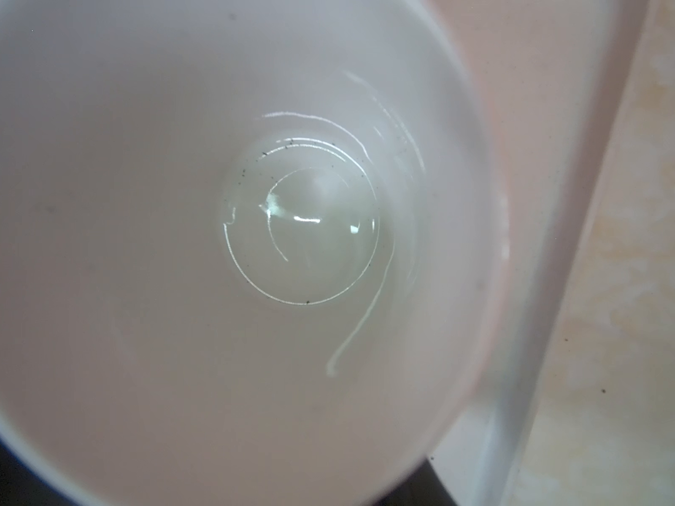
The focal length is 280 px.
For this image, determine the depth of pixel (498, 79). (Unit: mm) roughly 111 mm
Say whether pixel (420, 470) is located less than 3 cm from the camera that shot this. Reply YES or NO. NO
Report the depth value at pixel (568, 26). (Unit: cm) roughly 10.5 cm
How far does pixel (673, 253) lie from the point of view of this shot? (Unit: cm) roughly 10.8 cm
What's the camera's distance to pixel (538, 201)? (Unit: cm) roughly 11.3 cm
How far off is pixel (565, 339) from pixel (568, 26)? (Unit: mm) roughly 115 mm
